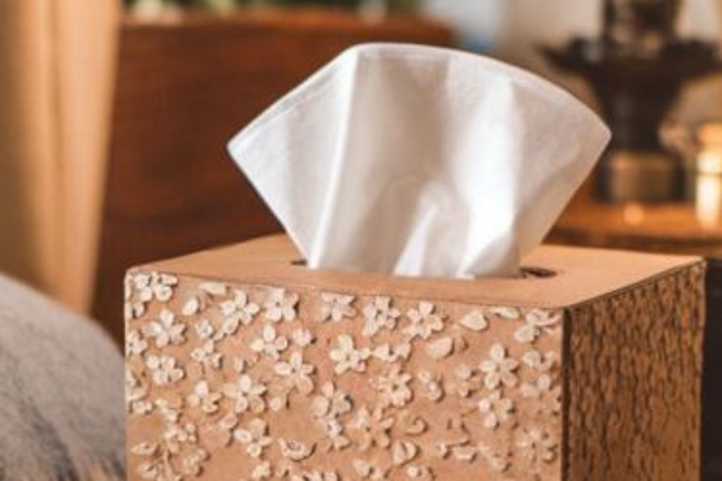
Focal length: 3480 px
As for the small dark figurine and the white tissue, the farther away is the small dark figurine.
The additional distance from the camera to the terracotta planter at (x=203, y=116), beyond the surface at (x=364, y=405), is 59.9 centimetres.
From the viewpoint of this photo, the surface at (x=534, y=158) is 101.0 centimetres away.
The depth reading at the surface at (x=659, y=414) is 102.7 centimetres.
